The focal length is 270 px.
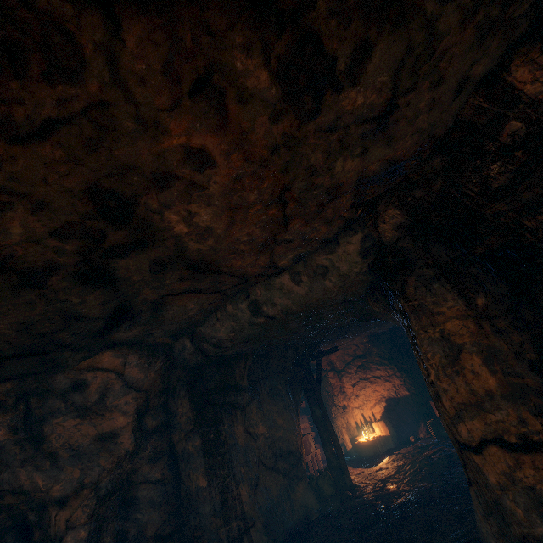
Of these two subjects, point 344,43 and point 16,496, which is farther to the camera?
point 16,496

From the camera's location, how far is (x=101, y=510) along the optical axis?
5363 mm

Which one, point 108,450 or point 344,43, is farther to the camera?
point 108,450

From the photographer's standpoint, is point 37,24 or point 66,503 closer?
point 37,24

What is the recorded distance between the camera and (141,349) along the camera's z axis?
6.38m

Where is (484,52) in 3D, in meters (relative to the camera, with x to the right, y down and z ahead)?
(2.04, -2.10, 2.60)

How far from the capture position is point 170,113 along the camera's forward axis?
228 cm

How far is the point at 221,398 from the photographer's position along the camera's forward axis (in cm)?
724

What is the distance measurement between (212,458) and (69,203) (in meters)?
6.23

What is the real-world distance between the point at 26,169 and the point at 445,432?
1371cm

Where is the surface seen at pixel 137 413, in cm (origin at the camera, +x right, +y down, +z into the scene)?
(-317, 337, 644)

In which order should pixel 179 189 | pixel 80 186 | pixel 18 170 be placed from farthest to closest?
pixel 179 189 → pixel 80 186 → pixel 18 170

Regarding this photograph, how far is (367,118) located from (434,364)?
3.39 m

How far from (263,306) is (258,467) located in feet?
15.2

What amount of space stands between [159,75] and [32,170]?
49.5 inches

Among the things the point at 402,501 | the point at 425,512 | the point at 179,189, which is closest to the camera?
the point at 179,189

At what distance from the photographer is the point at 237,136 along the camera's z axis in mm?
2660

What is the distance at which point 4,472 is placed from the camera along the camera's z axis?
193 inches

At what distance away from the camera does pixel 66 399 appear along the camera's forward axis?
5.68 metres

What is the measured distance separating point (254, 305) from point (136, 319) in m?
2.37

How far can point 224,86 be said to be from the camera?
88.3 inches

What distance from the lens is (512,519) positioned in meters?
3.24

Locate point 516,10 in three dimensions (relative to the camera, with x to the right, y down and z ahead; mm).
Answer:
(2134, -2275, 2367)
